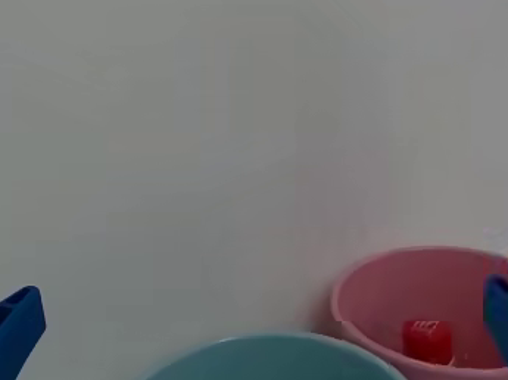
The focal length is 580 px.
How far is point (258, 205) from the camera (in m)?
0.38
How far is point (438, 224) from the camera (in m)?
0.52
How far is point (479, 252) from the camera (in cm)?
46.5
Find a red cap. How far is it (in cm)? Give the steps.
Position in the image: (424, 340)
Edges: (404, 342), (451, 342)
Size in the image = 451 - 404 = 47 px
True size ≈ 3.6 cm
Depth = focal length * true size / size in the image = 580 * 3.6 / 47 = 44.4 cm
